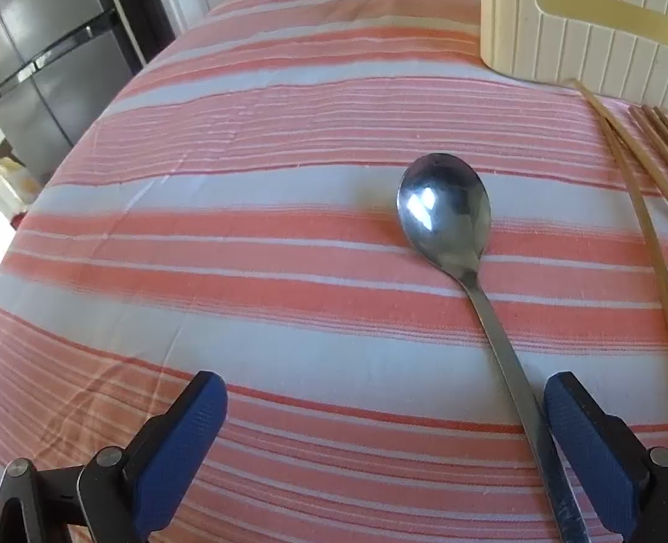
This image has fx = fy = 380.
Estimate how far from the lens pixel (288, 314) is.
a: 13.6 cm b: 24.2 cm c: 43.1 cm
a
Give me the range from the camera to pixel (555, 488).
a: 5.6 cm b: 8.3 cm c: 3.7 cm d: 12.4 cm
b
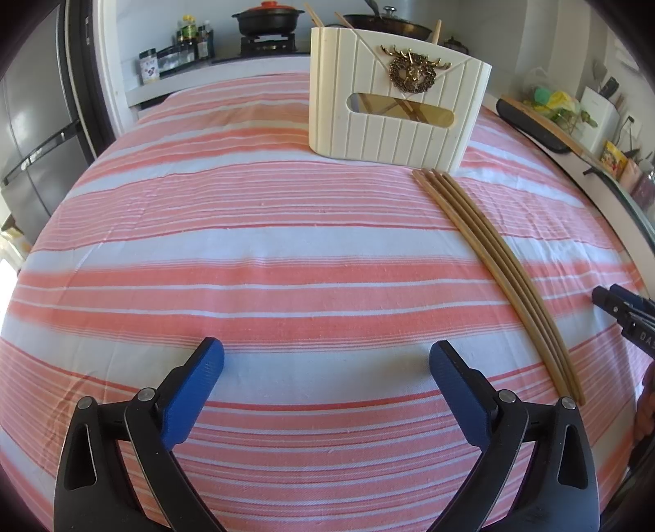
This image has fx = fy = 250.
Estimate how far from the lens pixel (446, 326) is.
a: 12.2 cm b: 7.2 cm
a
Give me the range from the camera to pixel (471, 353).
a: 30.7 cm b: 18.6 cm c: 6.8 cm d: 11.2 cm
d
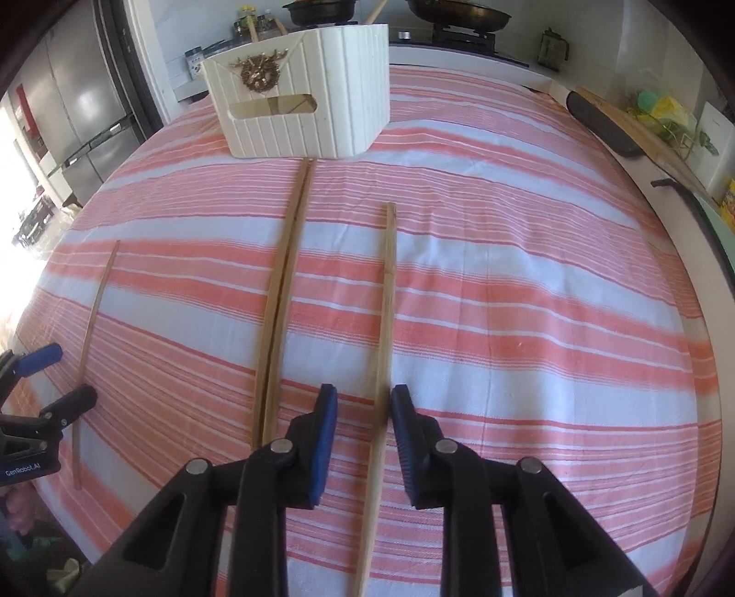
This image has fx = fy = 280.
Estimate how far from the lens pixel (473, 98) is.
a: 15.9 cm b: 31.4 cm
b
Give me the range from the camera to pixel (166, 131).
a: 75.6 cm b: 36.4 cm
b
